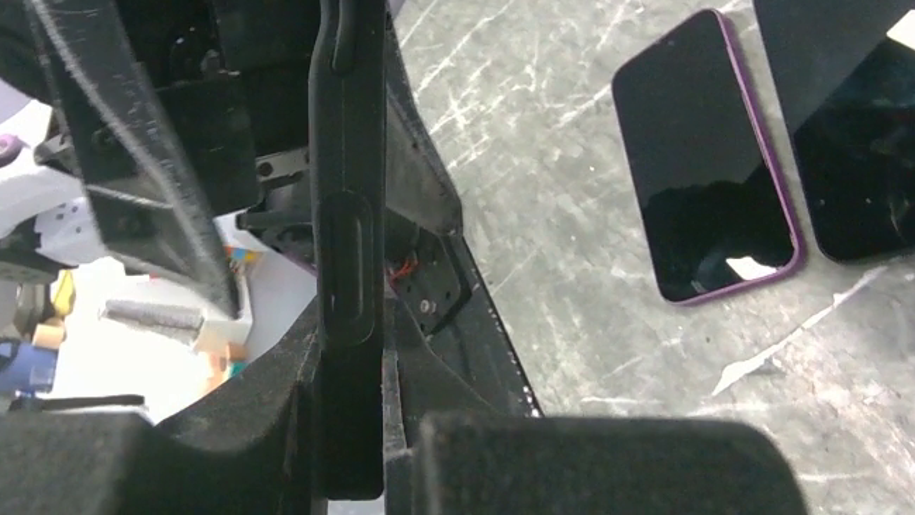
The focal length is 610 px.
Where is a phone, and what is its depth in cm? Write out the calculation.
Location: (720, 225)
Opposite edges: (632, 178), (765, 136)
Apparent span = sqrt((765 - 632)^2 + (178 - 136)^2) = 139 px
Physical span: about 6.9 cm
Depth = focal length * physical span / apparent span = 610 * 6.9 / 139 = 30.3 cm
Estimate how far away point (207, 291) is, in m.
0.17
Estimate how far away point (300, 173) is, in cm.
25.5
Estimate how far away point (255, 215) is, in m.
0.44
